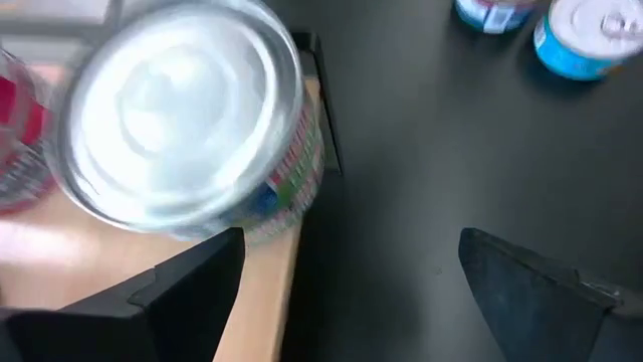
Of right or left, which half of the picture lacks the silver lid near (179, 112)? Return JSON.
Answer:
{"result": "right"}
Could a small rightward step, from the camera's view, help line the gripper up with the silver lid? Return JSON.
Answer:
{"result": "no"}
